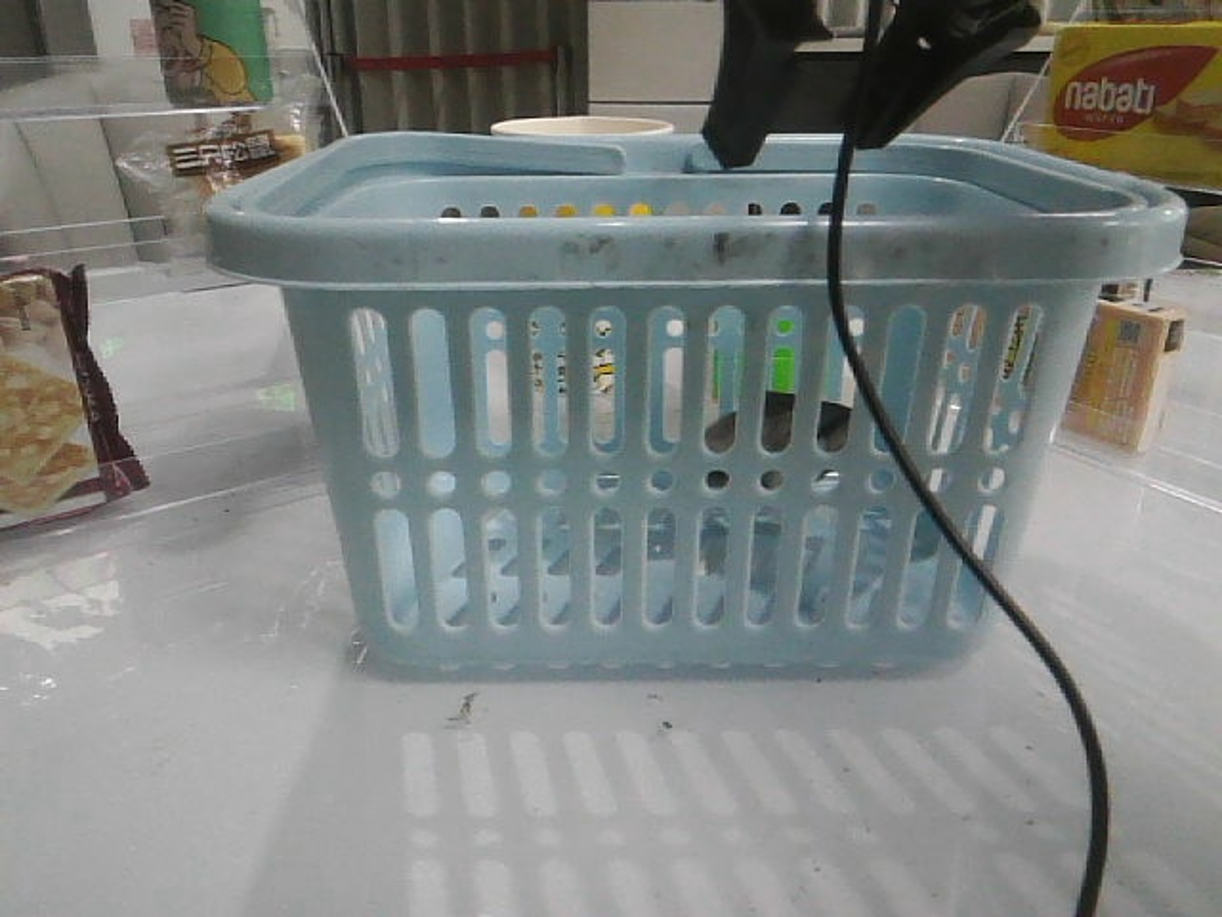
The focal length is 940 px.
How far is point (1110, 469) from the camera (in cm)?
54.6
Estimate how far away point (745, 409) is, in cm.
31.1
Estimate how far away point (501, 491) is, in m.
0.327
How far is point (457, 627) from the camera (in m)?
0.354
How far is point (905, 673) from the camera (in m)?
0.373
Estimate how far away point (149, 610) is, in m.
0.415
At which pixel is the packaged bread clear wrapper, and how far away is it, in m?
(168, 163), 0.546 m
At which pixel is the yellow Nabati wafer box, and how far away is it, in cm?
(1146, 98), 58.4 cm
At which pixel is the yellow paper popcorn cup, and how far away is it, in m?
(537, 128), 0.667 m
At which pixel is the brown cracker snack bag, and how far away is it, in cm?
(63, 451), 47.2 cm
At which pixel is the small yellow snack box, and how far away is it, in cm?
(1116, 383), 53.9 cm
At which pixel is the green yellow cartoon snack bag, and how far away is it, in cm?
(210, 52), 58.5 cm
